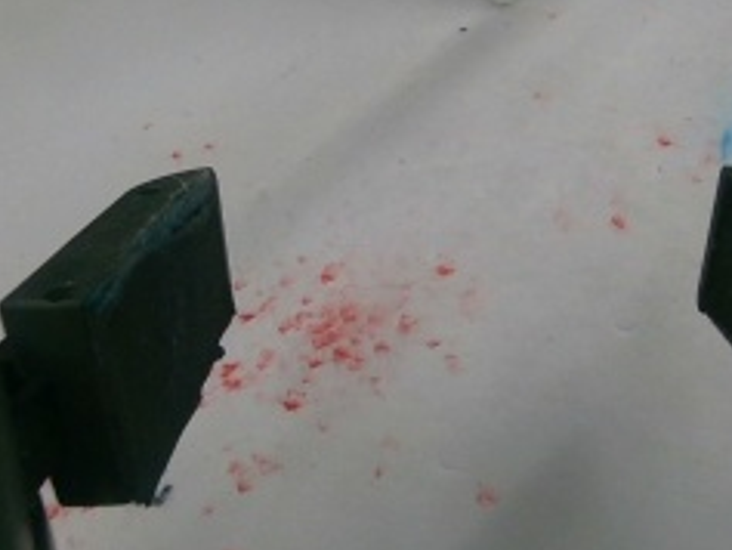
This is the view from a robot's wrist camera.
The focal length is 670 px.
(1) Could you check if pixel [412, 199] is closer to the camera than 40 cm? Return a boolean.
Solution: True
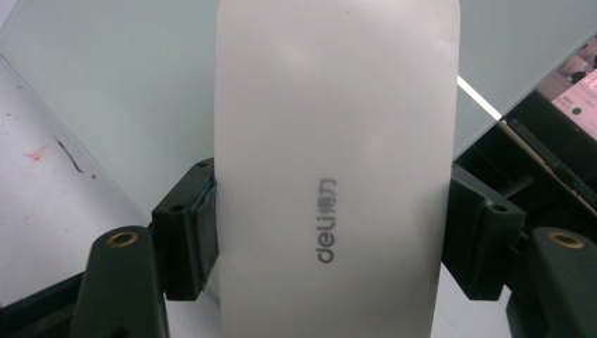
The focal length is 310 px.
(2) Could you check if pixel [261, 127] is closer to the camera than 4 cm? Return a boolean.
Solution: False
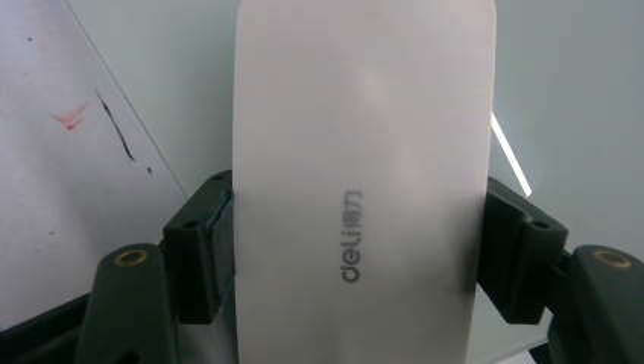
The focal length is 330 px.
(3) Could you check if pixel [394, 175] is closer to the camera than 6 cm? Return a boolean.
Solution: False
